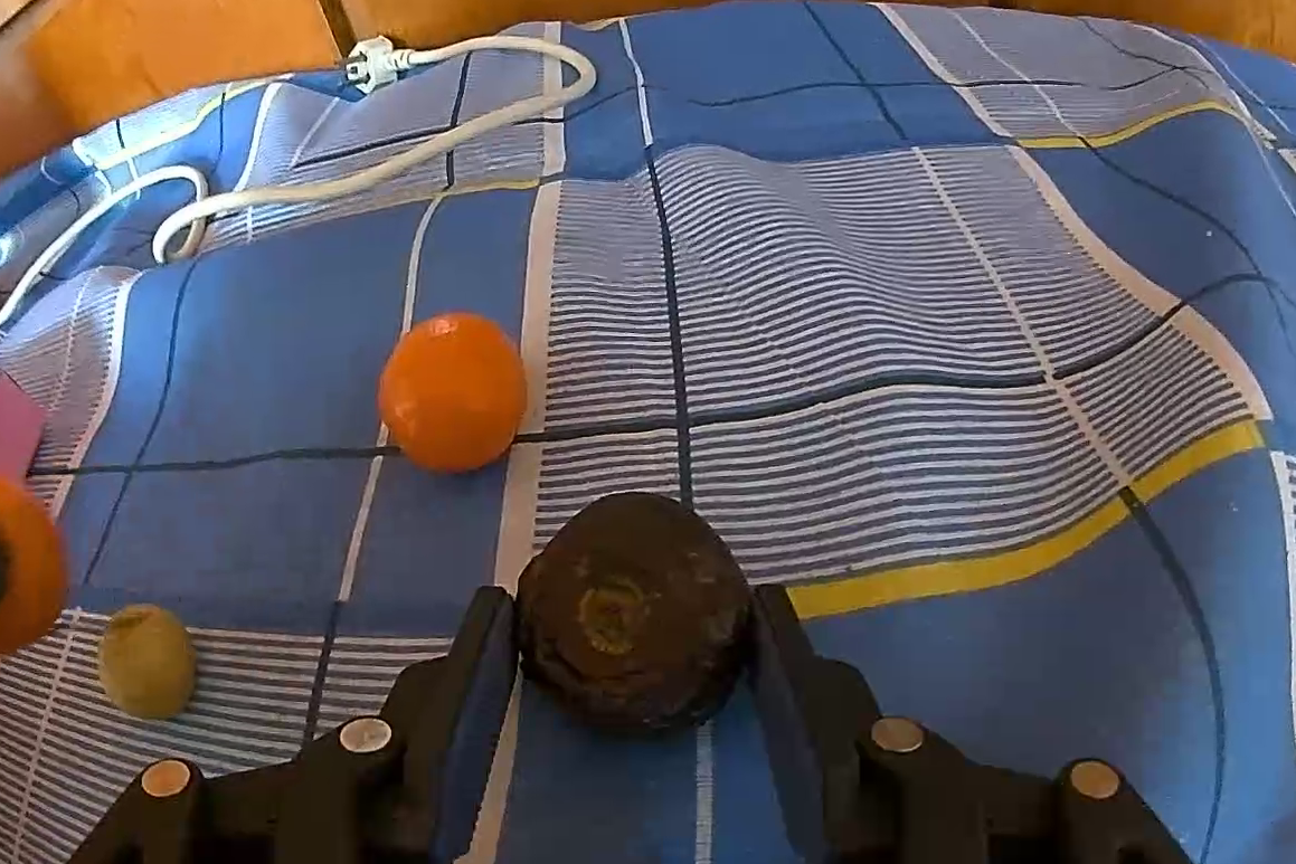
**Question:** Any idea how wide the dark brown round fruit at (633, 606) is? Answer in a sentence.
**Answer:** It measures about 39 millimeters.

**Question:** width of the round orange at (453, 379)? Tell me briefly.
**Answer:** Approximately 35 millimeters.

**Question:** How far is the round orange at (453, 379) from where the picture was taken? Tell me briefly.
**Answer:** 147 millimeters.

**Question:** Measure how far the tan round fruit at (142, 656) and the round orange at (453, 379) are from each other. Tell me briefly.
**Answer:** Somewhere around 97 millimeters.

